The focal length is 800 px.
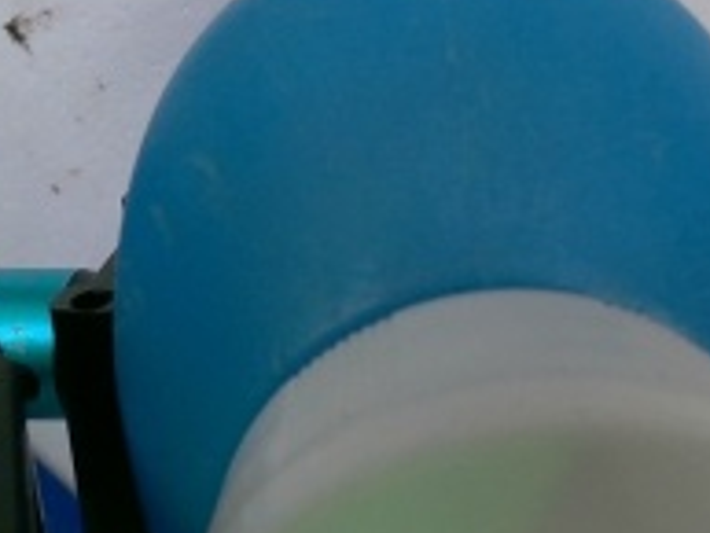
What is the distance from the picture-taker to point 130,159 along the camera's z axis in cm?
21.7

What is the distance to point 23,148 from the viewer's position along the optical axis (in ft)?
0.71

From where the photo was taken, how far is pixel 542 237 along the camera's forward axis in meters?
0.08

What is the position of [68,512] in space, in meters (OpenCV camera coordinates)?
(-0.084, 0.072, 0.242)

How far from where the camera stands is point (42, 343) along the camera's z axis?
103 mm

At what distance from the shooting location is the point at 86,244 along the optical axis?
226 millimetres

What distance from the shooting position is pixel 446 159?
0.258 feet

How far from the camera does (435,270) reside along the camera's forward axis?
0.08m

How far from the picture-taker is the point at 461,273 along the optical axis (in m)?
0.08

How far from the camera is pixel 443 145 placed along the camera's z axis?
0.260 feet
